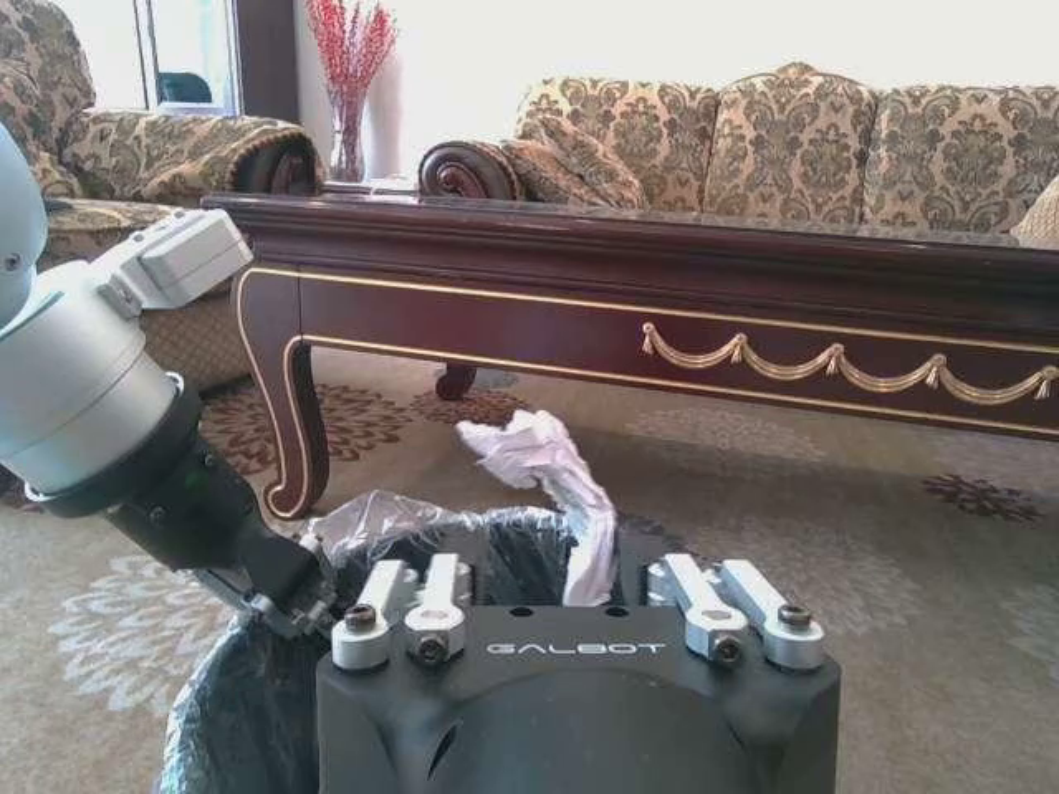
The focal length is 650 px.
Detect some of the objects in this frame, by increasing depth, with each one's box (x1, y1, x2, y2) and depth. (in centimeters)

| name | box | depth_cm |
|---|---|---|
| plastic trash bag | [309, 491, 574, 604] | 35.7 |
| patterned cushion | [40, 200, 174, 270] | 109.2 |
| patterned cushion | [0, 0, 94, 152] | 160.5 |
| patterned cushion | [61, 111, 311, 207] | 161.4 |
| patterned armchair | [0, 0, 319, 389] | 163.0 |
| patterned cushion | [523, 116, 647, 208] | 199.9 |
| patterned cushion | [501, 141, 614, 207] | 200.3 |
| patterned cushion | [864, 86, 1059, 232] | 207.7 |
| patterned sofa | [420, 63, 1059, 233] | 224.0 |
| patterned cushion | [705, 63, 875, 223] | 224.3 |
| patterned cushion | [516, 78, 716, 210] | 234.3 |
| red decorative branch | [304, 0, 397, 122] | 272.5 |
| glass vase | [329, 101, 366, 182] | 283.4 |

